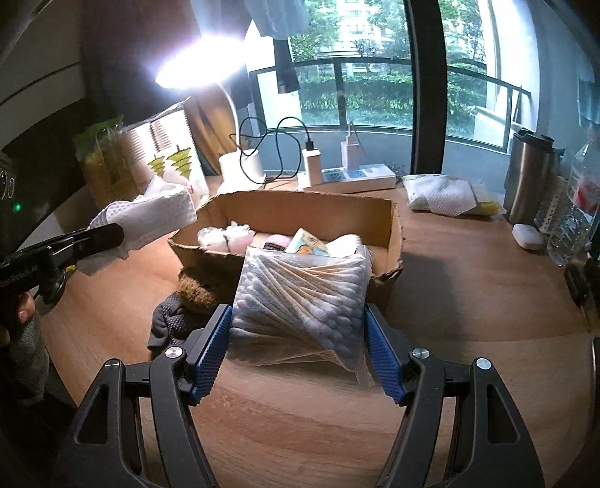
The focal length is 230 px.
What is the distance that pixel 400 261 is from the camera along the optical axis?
17.5 centimetres

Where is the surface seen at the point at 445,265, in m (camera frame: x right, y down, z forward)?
(0.190, 0.026, 0.250)

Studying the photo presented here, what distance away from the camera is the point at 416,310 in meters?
0.214

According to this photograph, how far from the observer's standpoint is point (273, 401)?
6.53 inches

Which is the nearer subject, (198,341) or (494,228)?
(198,341)

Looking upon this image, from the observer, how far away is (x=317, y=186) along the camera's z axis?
40.8 cm

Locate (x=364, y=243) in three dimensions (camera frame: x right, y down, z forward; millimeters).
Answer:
(91, -3, 298)

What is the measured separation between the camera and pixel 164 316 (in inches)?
8.81

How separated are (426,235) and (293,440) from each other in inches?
12.01

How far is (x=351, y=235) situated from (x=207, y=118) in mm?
433

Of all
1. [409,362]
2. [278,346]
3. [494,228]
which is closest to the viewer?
[409,362]

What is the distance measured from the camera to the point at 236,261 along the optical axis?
0.212 m

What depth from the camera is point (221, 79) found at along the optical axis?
1.138 feet

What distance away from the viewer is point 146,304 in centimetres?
26.7

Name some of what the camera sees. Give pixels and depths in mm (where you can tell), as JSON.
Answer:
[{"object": "dark dotted glove", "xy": [168, 323], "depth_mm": 219}, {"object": "box", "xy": [285, 206], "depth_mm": 316}, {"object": "steel flask", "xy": [528, 176]}]

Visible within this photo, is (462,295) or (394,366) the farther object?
(462,295)

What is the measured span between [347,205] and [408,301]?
0.454 ft

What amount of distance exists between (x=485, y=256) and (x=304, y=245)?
256 mm
